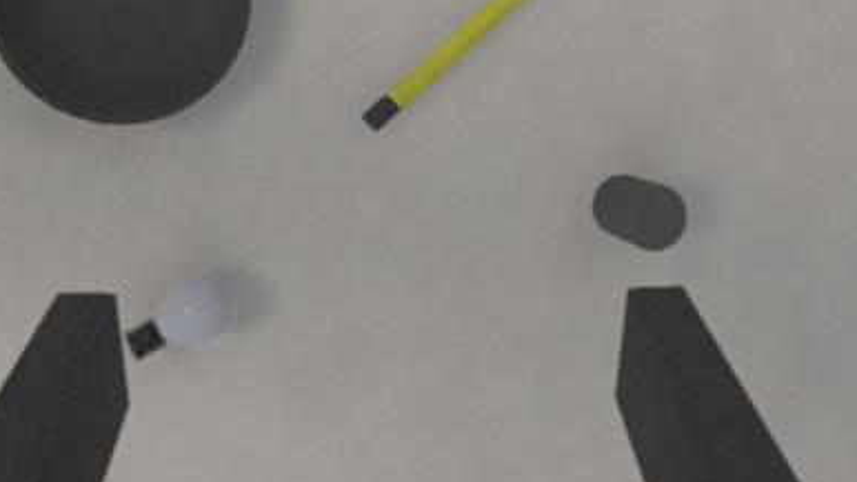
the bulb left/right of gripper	left
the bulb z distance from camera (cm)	32.7
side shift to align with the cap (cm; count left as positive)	-9.7
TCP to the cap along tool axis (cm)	20.9
